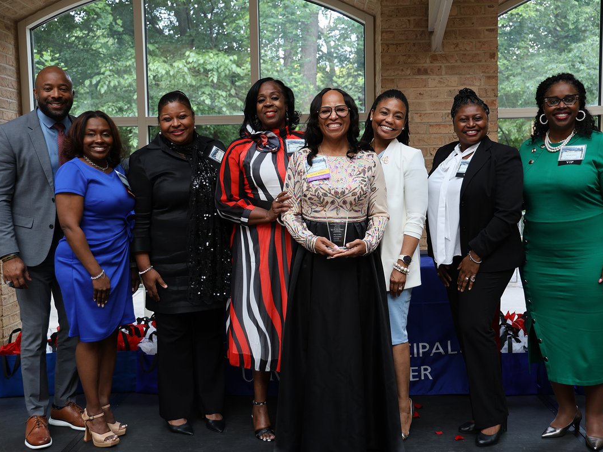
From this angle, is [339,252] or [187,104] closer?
[339,252]

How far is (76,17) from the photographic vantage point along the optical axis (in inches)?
206

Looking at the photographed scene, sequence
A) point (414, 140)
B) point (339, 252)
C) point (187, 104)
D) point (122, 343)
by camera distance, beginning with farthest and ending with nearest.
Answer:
point (414, 140) > point (122, 343) > point (187, 104) > point (339, 252)

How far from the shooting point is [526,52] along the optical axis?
5.28m

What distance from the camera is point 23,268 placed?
287cm

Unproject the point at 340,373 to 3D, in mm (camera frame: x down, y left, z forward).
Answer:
(667, -176, 2563)

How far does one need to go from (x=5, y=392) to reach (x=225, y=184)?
2.14 meters

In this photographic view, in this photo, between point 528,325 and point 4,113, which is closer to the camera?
point 528,325

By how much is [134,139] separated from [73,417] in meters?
2.85

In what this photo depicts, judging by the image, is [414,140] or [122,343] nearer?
[122,343]

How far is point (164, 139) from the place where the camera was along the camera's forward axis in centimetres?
299

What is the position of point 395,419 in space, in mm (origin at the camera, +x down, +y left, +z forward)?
(892, -432, 2617)

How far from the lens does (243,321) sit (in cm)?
288

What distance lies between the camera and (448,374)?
3.56 meters

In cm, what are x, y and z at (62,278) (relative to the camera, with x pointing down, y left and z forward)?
(26, 117, 278)

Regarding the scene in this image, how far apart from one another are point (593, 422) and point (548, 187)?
1.21 m

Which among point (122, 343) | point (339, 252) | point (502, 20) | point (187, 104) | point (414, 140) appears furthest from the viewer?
point (502, 20)

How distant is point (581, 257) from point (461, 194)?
0.66m

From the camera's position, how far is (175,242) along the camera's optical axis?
9.58 feet

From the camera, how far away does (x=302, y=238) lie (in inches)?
100

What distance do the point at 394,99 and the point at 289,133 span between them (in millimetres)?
561

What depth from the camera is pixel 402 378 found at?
9.46 feet

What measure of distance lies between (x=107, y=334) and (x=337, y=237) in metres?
1.26
